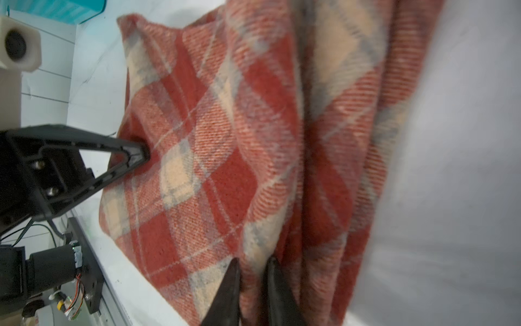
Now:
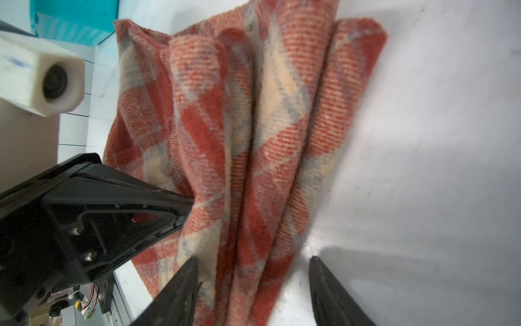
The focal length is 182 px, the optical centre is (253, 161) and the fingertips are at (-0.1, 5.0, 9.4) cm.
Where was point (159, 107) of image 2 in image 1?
[179, 101]
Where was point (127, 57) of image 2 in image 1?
[136, 53]
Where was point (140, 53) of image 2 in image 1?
[150, 47]
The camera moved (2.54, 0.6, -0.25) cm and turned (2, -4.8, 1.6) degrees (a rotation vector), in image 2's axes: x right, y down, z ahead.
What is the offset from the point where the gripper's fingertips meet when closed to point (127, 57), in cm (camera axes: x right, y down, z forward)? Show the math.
Match in image 1: (136, 53)
Lens distortion: small
Without the rotation = (136, 53) rotated by (-2, 4.8, -1.6) degrees = (156, 69)
Parallax in x = 156 - 127 = 29 px
Pixels from centre = 156 - 253 = -97 px
Depth = (focal length * move right - pixels from centre * move ahead) / parallax = (182 * 2.54 - (-97) * (-0.25)) / 29 = (462.28 - 24.25) / 29 = 438.03 / 29 = 15.1 cm
Right of the camera: about -10.5 cm
Down from the camera: about -8.1 cm
From the fingertips = (right, down, depth) - fingertips = (-10.5, -8.1, 15.1) - (-0.1, 5.0, 9.4) = (-10.4, -13.1, 5.7) cm
Is that point where the fingertips would close? no
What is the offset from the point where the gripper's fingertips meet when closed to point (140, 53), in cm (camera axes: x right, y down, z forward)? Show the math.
Match in image 1: (150, 47)
Lens distortion: small
Without the rotation = (150, 47) rotated by (-2, 4.8, -1.6) degrees = (168, 63)
Parallax in x = 168 - 140 = 28 px
Pixels from centre = 168 - 253 = -85 px
Depth = (focal length * move right - pixels from centre * move ahead) / parallax = (182 * 2.54 - (-85) * (-0.25)) / 28 = (462.28 - 21.25) / 28 = 441.03 / 28 = 15.8 cm
Right of the camera: about -9.8 cm
Down from the camera: about -8.8 cm
From the fingertips = (right, down, depth) - fingertips = (-9.8, -8.8, 15.8) - (-0.1, 5.0, 9.4) = (-9.7, -13.8, 6.4) cm
Is that point where the fingertips would close? no
